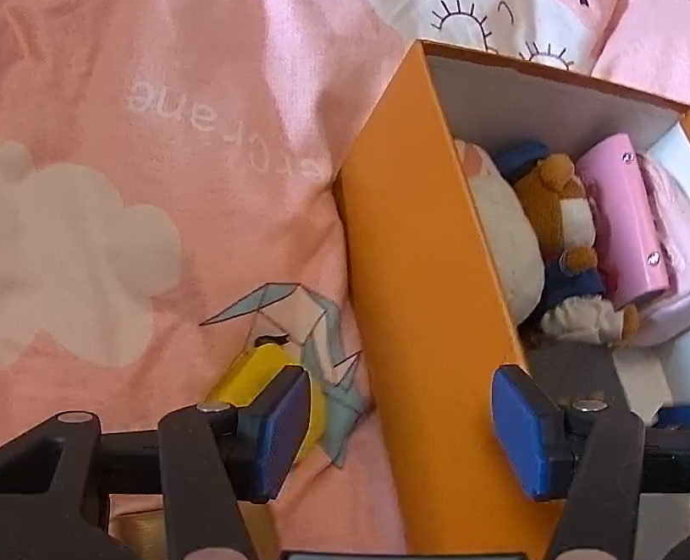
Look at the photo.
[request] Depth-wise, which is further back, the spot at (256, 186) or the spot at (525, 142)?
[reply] spot at (525, 142)
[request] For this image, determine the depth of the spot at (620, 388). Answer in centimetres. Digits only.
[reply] 32.6
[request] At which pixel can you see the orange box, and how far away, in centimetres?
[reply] (427, 258), 26.2 cm
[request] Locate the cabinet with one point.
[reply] no cabinet in this image
